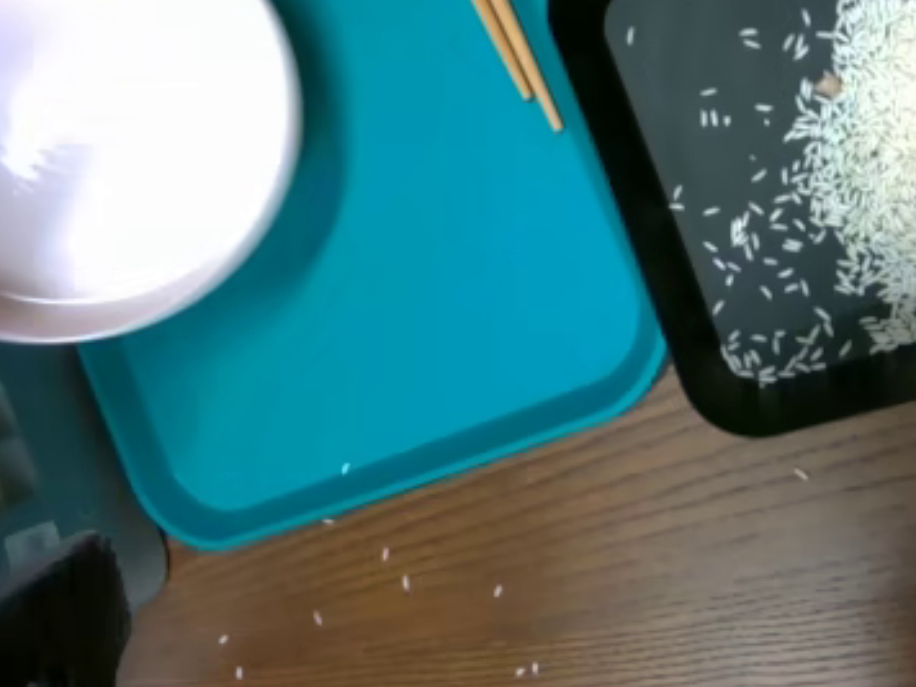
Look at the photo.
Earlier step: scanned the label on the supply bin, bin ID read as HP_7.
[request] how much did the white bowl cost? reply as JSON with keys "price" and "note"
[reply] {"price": null, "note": "can't tell the price from a photo"}
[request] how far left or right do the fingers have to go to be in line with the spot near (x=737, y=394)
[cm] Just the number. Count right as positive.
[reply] 8
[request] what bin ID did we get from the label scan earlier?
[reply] It was HP_7.
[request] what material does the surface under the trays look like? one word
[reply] Wood
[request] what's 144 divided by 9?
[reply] It's 16.
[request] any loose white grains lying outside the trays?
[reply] Yes, a few are.
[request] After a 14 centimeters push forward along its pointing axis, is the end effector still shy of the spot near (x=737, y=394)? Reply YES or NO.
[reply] YES
